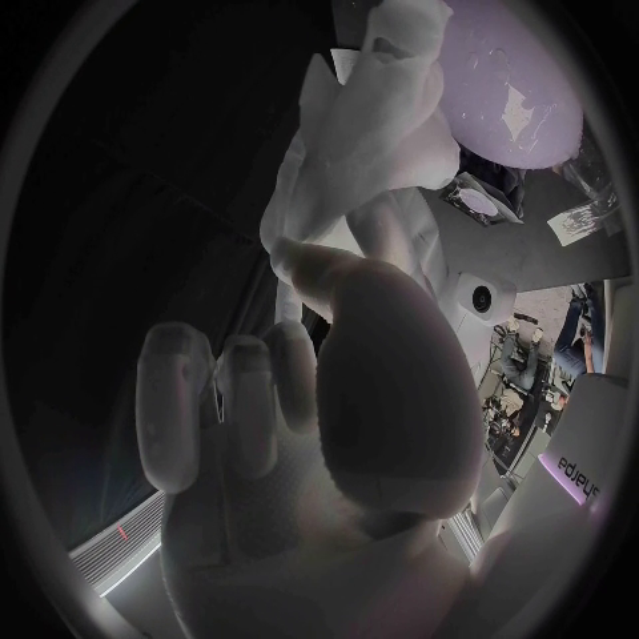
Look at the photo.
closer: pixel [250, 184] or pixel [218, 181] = Pixel [218, 181].
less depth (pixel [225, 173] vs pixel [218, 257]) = Pixel [225, 173].
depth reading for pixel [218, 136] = 348 mm.
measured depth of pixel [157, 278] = 381 mm.
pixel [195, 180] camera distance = 362 mm.
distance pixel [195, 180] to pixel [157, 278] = 239 mm.
